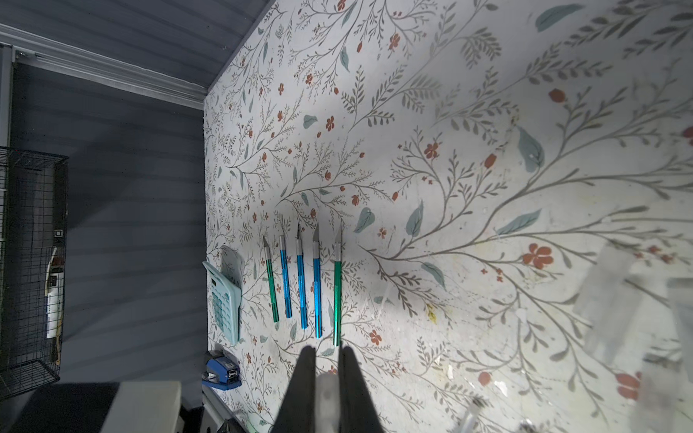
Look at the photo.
Check the photo: how much farther is the point at column 525, row 143 than the point at column 292, row 401? Round it.
approx. 12 cm
which is deeper the point at column 420, row 170 or the point at column 24, row 19
the point at column 24, row 19
From this vantage point, how far off is the point at column 369, row 286? Round it.
approx. 28 cm
Is the gap between the camera and the point at column 236, row 399 smaller than 100 cm?
yes
Depth estimate for the point at column 318, row 412, please. Round it.
approx. 8 cm
Taking depth into account, what's the distance between the point at column 369, row 286 and the point at column 420, row 170? Round it.
approx. 12 cm
What's the spatial distance between the point at column 24, row 19 and the point at column 292, row 401? Round it.
approx. 81 cm
